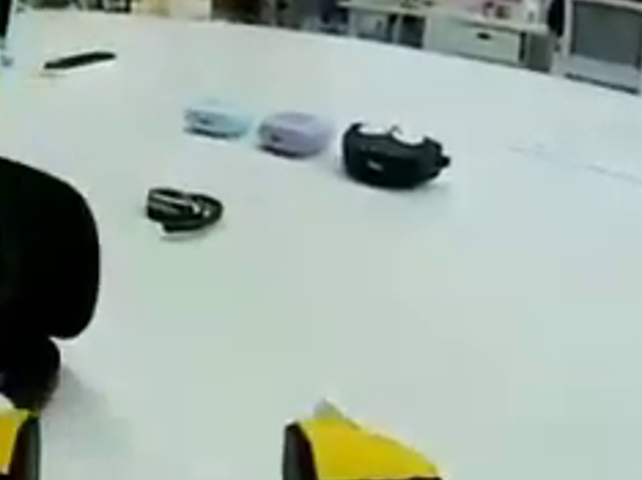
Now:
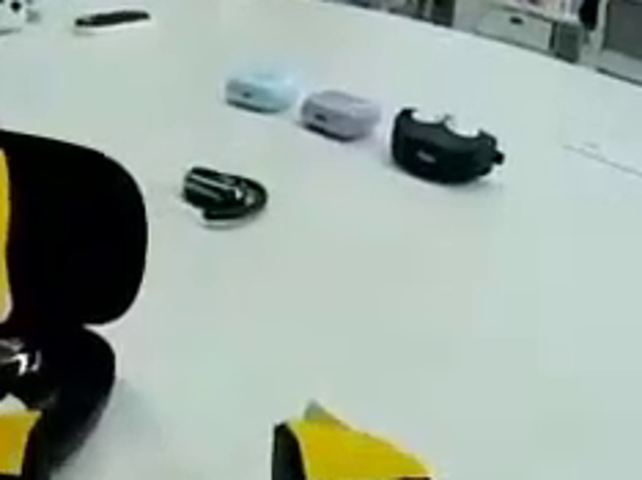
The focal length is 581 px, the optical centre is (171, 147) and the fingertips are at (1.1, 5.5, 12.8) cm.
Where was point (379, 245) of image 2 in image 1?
[328, 246]
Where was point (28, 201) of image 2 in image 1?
[4, 218]
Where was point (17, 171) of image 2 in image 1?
out of view
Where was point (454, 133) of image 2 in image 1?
[400, 141]
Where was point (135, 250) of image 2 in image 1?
[91, 274]
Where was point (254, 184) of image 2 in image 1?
[211, 199]
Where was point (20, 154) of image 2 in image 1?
out of view
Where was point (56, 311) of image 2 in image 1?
[23, 324]
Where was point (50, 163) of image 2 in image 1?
[22, 188]
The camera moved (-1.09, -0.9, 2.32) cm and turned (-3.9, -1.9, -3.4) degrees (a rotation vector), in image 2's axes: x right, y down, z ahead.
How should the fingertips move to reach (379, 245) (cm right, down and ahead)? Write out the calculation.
In image 1: (328, 246)
Lens distortion: too large to triangulate
Estimated depth ≈ 25.1 cm
Right of the camera ≈ 9.5 cm
Down from the camera ≈ 4.5 cm
Offset = (right, down, depth) - fingertips = (9.5, 4.5, 25.1) - (1.1, 5.5, 12.8) = (8.4, -1.0, 12.3) cm
Is that point where the fingertips would close? no
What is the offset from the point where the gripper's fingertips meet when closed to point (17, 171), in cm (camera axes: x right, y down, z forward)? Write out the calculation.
In image 1: out of view, so can't triangulate
Estimated depth ≈ 15.9 cm
Right of the camera = (x - centre x) * depth / focal length = (17 - 171) * 15.9 / 581 = -4.2 cm
Down from the camera = (y - centre y) * depth / focal length = (171 - 147) * 15.9 / 581 = 0.7 cm
Offset = (right, down, depth) - fingertips = (-4.2, 0.7, 15.9) - (1.1, 5.5, 12.8) = (-5.3, -4.8, 3.1) cm
Is that point where the fingertips would close? no
